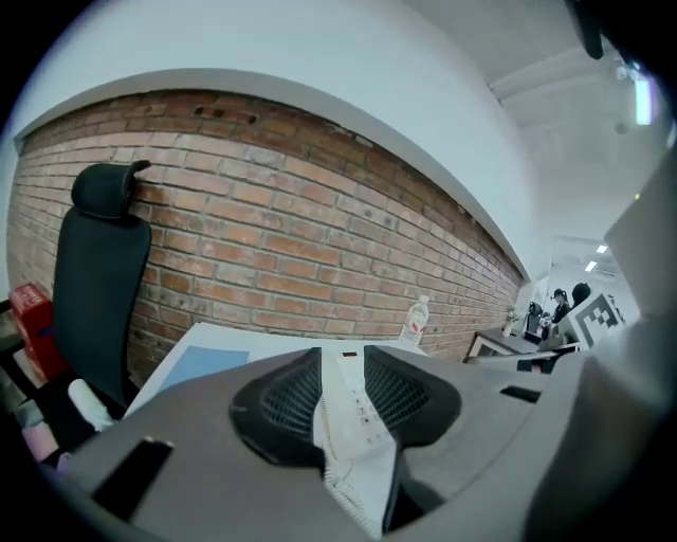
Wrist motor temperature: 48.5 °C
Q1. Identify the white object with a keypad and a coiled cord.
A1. a telephone

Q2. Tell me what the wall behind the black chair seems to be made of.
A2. brick

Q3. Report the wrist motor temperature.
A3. 48.5 °C

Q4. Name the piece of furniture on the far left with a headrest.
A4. an office chair

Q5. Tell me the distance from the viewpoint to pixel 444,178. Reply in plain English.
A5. It's roughly 51.0 centimetres from the lens.

